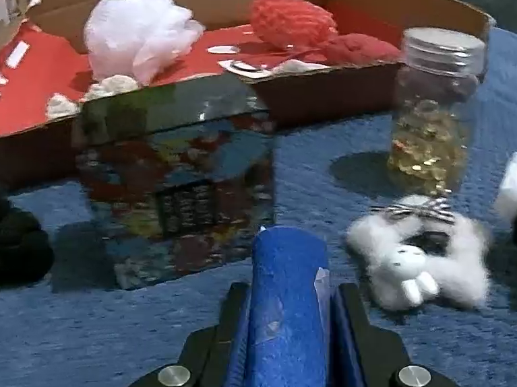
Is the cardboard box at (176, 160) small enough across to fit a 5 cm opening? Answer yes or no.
No.
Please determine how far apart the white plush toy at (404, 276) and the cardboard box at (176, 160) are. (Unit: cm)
8.7 cm.
